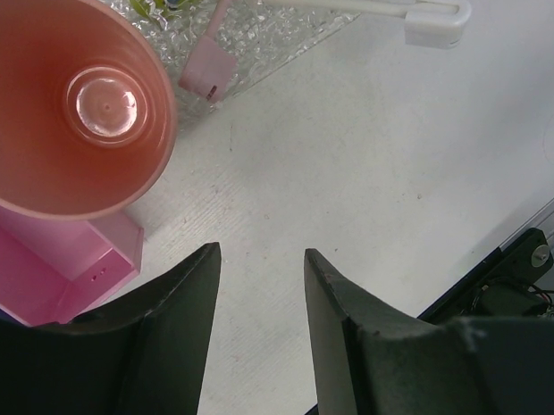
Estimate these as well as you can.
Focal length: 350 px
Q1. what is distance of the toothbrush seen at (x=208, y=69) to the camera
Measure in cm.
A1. 16.9 centimetres

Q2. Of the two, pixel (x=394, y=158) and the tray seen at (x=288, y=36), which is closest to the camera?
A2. the tray seen at (x=288, y=36)

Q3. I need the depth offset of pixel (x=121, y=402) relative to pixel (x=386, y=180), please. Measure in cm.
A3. -27.9 centimetres

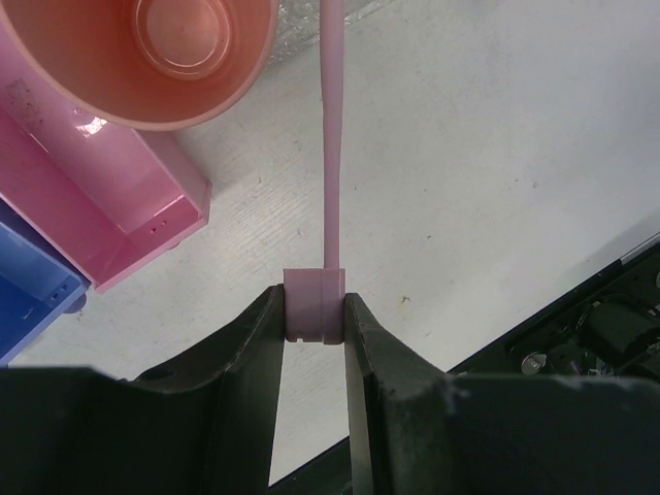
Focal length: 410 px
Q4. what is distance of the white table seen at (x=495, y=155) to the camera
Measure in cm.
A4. 32.5 centimetres

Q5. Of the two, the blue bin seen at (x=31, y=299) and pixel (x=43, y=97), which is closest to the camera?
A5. pixel (x=43, y=97)

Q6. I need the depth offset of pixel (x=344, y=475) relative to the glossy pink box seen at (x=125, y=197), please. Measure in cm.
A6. 16.5 centimetres

